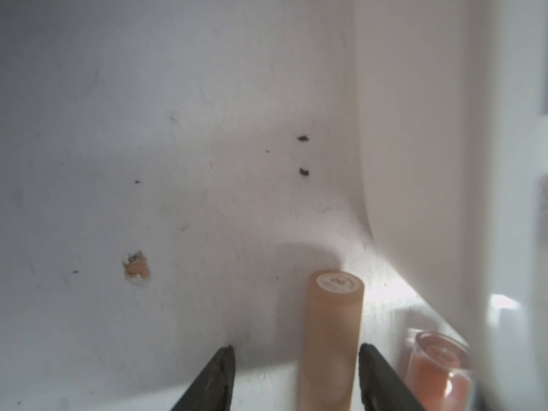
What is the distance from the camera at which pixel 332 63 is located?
0.266 feet

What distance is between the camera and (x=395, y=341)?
9.9 centimetres

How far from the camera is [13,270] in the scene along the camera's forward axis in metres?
0.09

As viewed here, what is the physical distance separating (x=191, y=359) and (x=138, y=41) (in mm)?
112

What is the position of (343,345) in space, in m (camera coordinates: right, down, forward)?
(0.024, 0.047, 0.077)

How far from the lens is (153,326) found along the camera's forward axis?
0.09 metres

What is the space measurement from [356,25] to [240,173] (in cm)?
6.1

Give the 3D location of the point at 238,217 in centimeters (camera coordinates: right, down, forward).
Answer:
(-1.3, 0.5, 8.8)

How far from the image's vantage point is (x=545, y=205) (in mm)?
87

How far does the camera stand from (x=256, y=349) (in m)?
0.10

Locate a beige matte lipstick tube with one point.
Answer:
(332, 320)

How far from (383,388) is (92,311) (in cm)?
10.7

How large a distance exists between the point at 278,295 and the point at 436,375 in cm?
7.3

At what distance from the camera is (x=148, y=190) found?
0.09m

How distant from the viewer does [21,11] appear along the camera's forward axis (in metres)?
0.08
